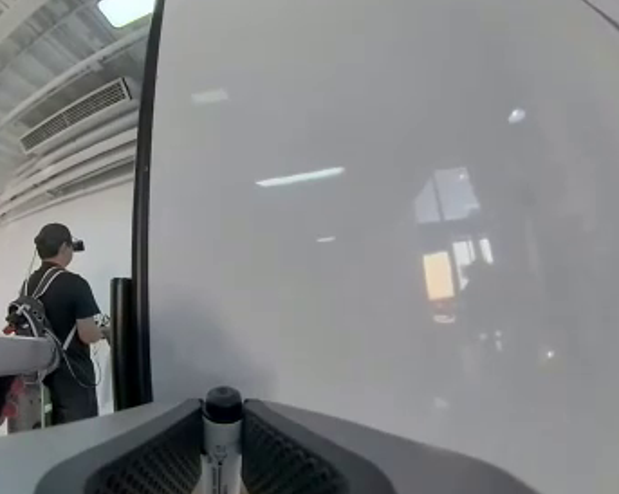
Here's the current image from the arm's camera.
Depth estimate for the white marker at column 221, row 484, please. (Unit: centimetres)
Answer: 8.9 cm.
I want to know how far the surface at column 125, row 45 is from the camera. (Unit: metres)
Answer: 1.251 m.
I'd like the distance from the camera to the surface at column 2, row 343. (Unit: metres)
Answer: 0.100 m.
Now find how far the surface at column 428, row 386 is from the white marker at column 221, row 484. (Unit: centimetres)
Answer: 15.9 cm.
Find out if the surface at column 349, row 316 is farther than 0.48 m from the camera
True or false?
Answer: False.
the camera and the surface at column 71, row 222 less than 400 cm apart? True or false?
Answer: True.
